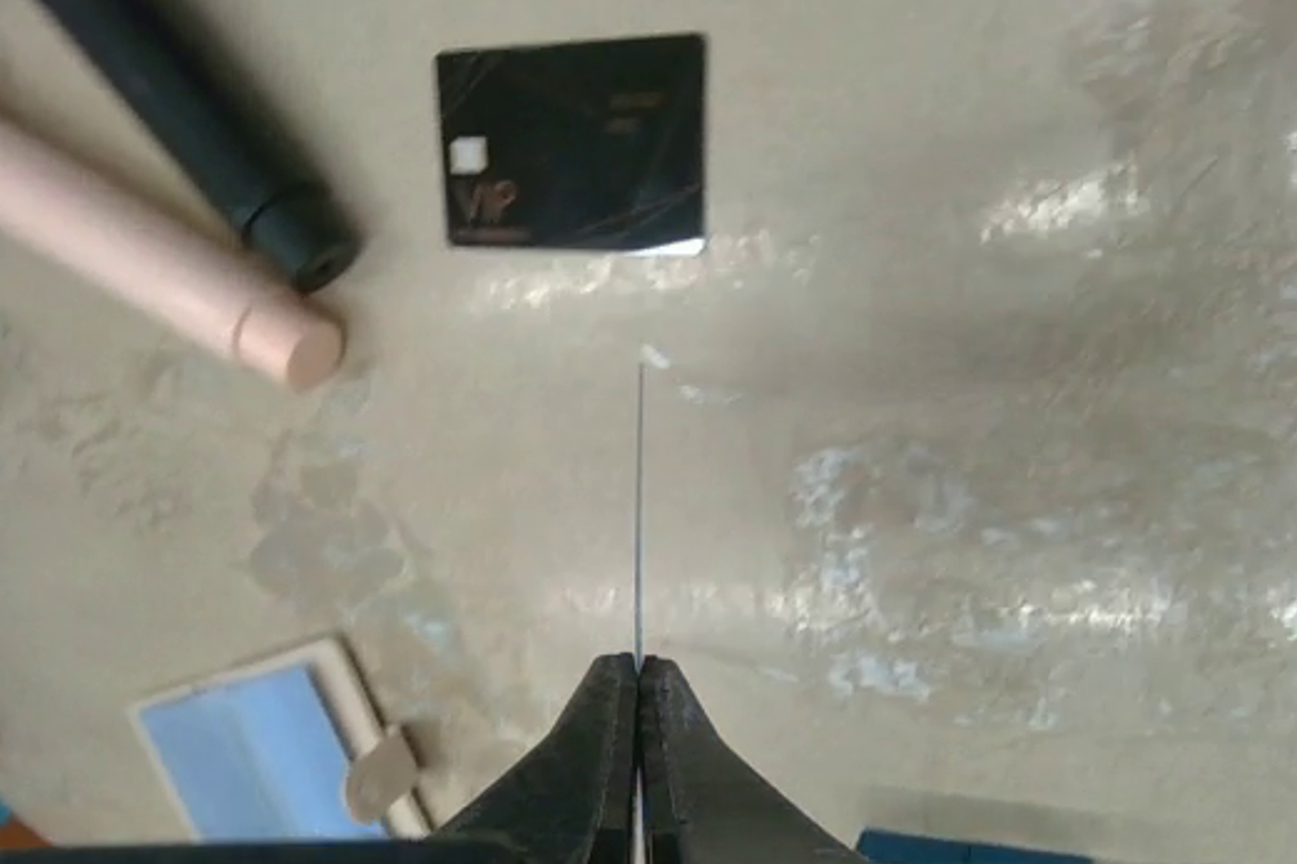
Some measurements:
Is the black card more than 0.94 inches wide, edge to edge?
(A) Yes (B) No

A

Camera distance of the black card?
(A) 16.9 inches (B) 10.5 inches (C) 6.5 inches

B

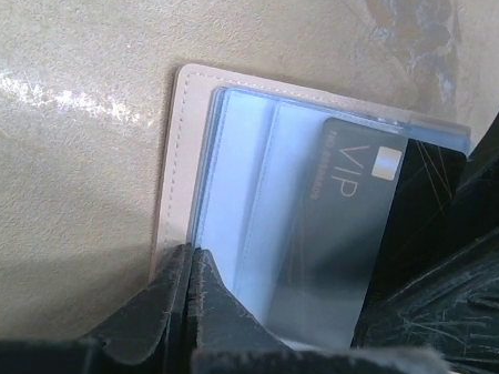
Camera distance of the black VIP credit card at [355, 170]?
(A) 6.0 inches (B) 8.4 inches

A

